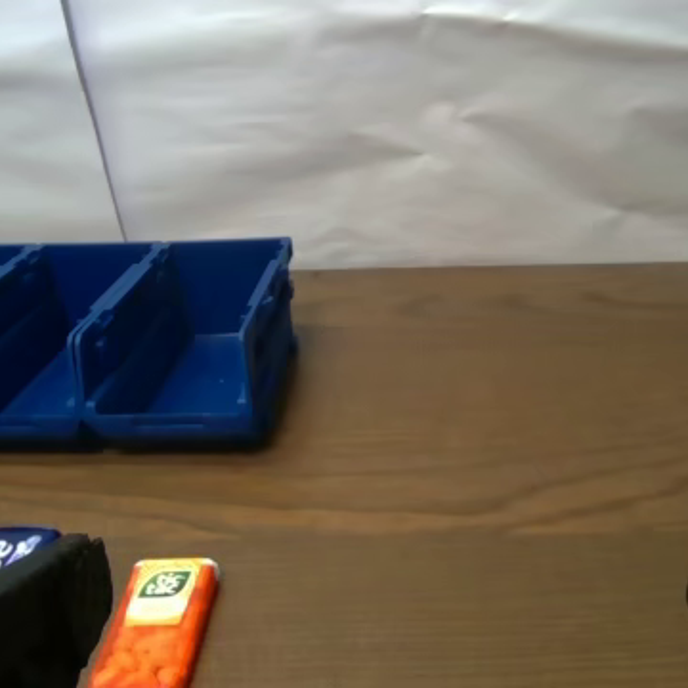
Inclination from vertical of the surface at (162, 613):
89°
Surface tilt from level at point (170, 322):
90°
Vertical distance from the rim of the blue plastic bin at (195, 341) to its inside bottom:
3.2in
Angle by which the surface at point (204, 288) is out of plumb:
2°
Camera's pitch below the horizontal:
30°
